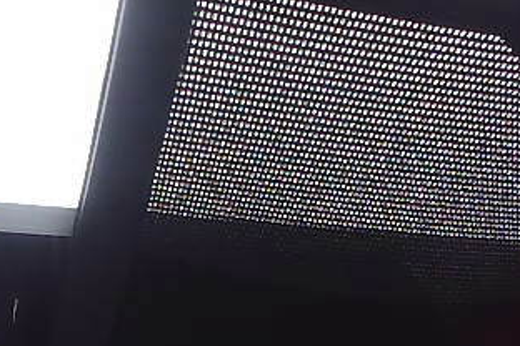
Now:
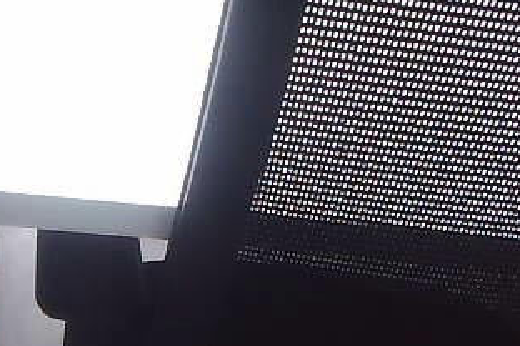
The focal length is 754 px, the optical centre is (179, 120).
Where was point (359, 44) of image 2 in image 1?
[237, 83]
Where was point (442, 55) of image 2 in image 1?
[314, 94]
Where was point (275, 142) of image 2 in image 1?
[165, 161]
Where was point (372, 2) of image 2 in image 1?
[248, 49]
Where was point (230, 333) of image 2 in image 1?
[130, 317]
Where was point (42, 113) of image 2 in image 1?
out of view
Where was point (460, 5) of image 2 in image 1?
[328, 54]
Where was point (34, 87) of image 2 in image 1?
out of view
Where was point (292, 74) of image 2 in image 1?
[177, 106]
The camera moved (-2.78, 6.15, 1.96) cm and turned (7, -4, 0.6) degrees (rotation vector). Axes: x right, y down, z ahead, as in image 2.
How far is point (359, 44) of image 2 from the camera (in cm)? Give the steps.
Same point in image 1: (237, 83)
Lens distortion: small
Without the rotation = (237, 83) rotated by (-7, 4, -0.6) degrees = (291, 174)
Parallax in y = 174 − 44 = 130 px
Pixels from centre = 174 − 120 = 54 px
Depth = (focal length × move down − pixels from centre × move ahead) / parallax = (754 × 6.15 − 54 × 1.96) / 130 = (4637.1 − 105.84) / 130 = 4531.26 / 130 = 34.9 cm
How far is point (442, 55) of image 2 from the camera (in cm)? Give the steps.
Same point in image 1: (314, 94)
Lens distortion: small
Without the rotation = (314, 94) rotated by (-7, 4, -0.6) degrees = (370, 185)
Parallax in y = 185 − 55 = 130 px
Pixels from centre = 185 − 120 = 65 px
Depth = (focal length × move down − pixels from centre × move ahead) / parallax = (754 × 6.15 − 65 × 1.96) / 130 = (4637.1 − 127.4) / 130 = 4509.7 / 130 = 34.7 cm
